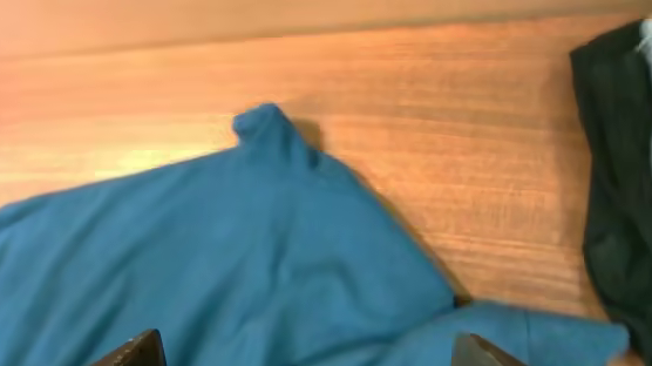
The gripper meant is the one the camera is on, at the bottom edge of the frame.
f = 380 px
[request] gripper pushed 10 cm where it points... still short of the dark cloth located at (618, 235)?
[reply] yes
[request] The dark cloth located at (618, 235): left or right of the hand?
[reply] right
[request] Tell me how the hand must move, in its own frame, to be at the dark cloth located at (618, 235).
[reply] 20.4 cm right, 5.0 cm down, 15.5 cm forward
